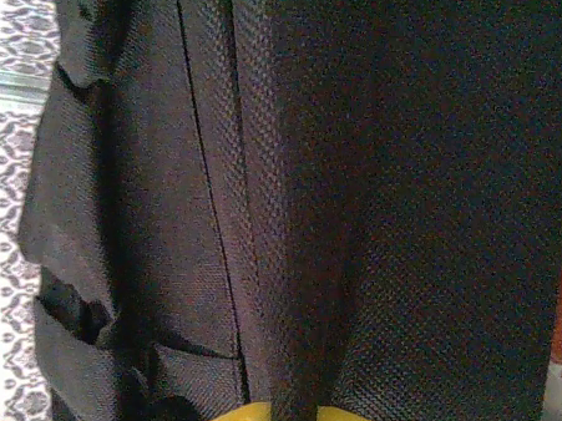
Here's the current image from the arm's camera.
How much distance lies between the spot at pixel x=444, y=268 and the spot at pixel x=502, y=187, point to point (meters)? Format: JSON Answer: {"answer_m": 0.02}
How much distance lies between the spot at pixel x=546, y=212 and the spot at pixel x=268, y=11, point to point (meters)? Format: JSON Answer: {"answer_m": 0.06}
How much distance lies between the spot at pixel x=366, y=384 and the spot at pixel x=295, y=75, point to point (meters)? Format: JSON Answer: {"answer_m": 0.06}
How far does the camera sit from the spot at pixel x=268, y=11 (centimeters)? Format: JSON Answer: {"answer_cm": 7}
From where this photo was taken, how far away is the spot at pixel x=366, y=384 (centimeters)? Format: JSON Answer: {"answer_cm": 9}
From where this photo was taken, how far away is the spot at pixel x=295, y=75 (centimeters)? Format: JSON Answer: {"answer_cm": 7}
